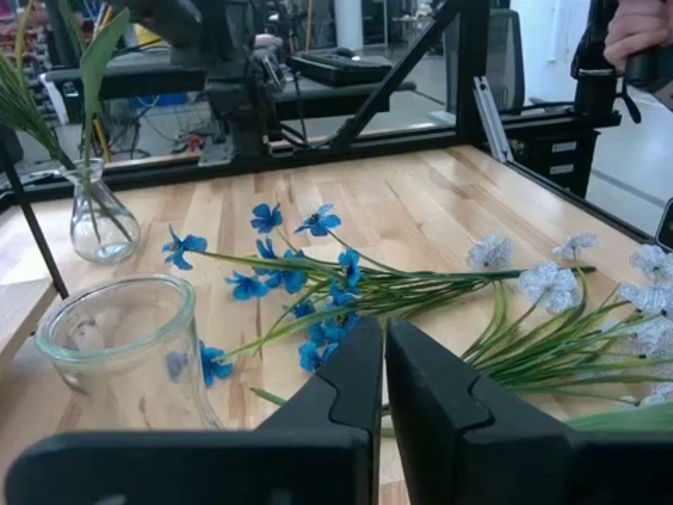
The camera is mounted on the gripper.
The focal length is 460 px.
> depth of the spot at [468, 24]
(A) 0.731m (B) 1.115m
A
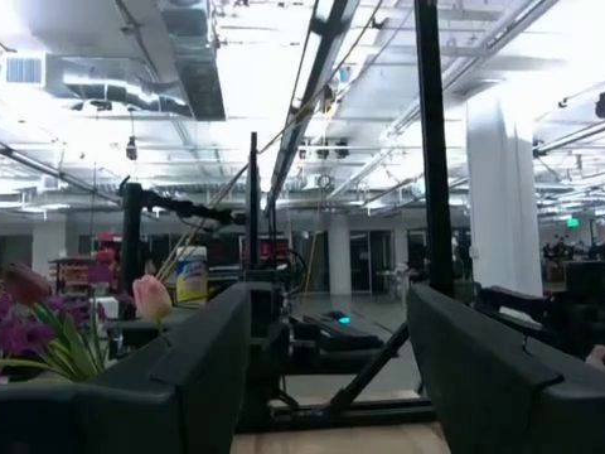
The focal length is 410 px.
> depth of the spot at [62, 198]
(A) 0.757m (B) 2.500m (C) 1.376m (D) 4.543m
D
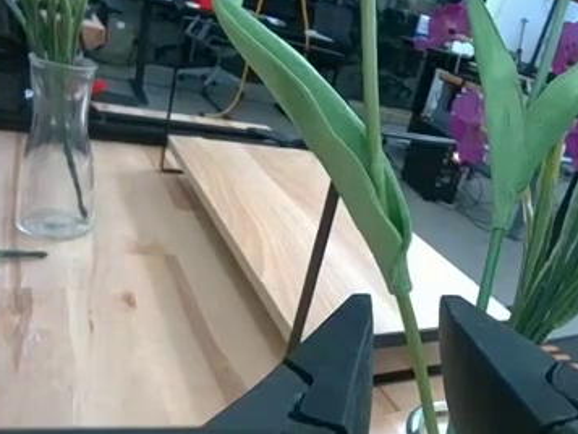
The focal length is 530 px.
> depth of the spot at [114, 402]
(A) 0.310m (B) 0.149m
A
